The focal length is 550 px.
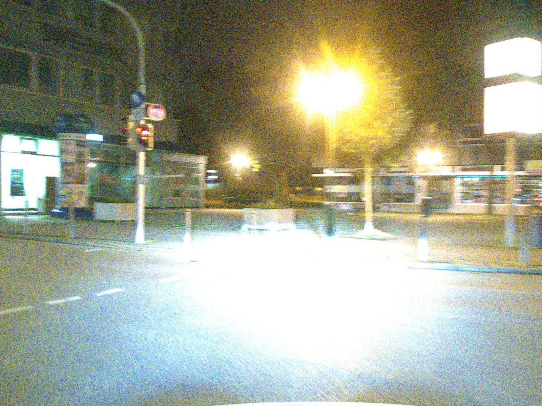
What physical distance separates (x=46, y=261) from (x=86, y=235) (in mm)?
4633

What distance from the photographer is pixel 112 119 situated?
28914 mm

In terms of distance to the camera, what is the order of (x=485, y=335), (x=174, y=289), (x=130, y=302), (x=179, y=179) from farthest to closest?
1. (x=179, y=179)
2. (x=174, y=289)
3. (x=130, y=302)
4. (x=485, y=335)

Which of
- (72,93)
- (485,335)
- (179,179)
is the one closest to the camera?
(485,335)

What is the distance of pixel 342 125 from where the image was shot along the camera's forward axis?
1667 cm

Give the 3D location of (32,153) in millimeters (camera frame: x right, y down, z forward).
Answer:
(-11030, -2179, 25745)

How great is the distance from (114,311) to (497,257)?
836 cm

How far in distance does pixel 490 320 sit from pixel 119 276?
591 centimetres

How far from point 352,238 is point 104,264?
7704 millimetres

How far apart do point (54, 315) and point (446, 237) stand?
13.1m

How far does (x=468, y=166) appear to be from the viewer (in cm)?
3696

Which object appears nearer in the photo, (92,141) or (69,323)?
(69,323)

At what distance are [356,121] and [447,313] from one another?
9.95 metres

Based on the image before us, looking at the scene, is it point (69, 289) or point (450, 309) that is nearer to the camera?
point (450, 309)

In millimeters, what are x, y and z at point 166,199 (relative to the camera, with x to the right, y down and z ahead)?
(-6511, -202, 34445)

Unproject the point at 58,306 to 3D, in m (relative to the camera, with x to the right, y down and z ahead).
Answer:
(-2.71, 1.26, 7.09)

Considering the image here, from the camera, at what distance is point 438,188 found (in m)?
39.0

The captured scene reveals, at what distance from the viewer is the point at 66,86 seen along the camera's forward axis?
27371 millimetres

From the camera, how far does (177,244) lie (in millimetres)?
13123

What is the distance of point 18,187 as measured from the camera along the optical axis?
25650 mm

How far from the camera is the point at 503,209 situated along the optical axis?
1410 inches

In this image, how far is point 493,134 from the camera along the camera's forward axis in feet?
47.1

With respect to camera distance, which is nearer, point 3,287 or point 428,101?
point 3,287
